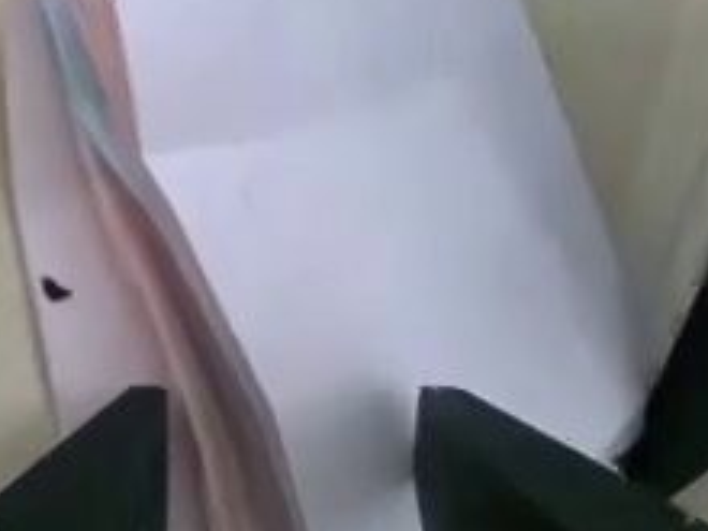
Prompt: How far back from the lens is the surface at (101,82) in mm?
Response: 114mm

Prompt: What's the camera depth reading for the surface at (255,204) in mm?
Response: 121mm

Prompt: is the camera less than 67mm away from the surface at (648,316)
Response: No

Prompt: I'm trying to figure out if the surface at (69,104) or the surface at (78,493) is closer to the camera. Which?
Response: The surface at (78,493)

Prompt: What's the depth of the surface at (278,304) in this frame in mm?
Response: 120mm

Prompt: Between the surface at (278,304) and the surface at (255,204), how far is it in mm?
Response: 12mm

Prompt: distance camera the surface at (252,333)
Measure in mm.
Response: 116mm

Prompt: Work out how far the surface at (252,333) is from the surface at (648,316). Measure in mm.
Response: 74mm

